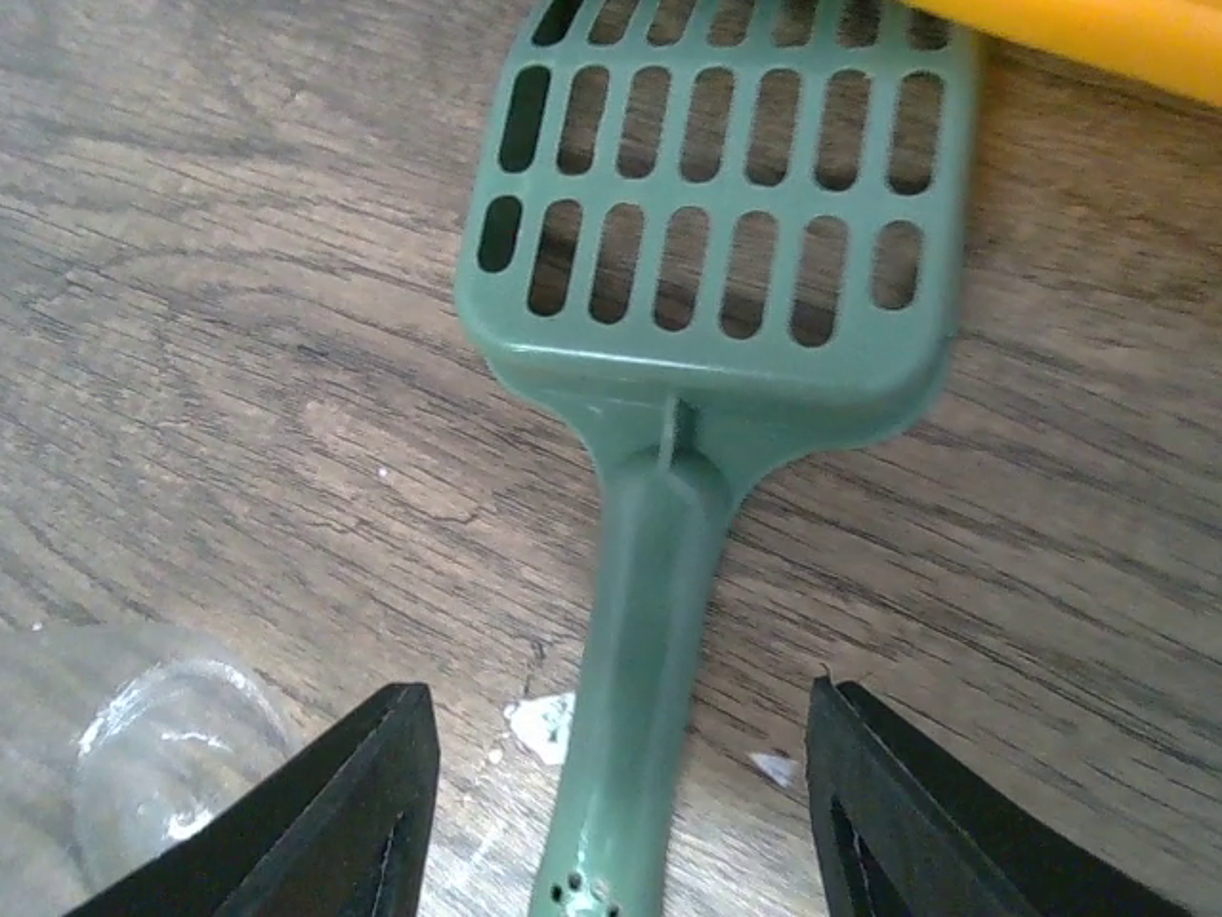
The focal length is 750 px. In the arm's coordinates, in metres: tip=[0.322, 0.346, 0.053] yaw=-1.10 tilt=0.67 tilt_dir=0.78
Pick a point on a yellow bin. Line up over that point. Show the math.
Yellow bin: pixel (1165, 42)
Where the gripper would land: (661, 698)
Gap right in the picture: about 0.074 m
Gap up in the picture: about 0.091 m
Picture right, in the arm's axes = (cos(yaw), sin(yaw)) = (cos(-1.10), sin(-1.10)) = (0.454, -0.891)
Picture up, in the arm's axes = (-sin(yaw), cos(yaw)) = (0.891, 0.454)
Move = gap right * picture right + gap up * picture up = 0.074 * (0.454, -0.891) + 0.091 * (0.891, 0.454) = (0.115, -0.025) m
Goal = tip + move = (0.322, 0.346) + (0.115, -0.025) = (0.437, 0.321) m
Distance to move = sqrt(0.115^2 + (-0.025)^2) = 0.118 m
Already lined up (within 0.02 m)? 0.118 >= 0.02, so no
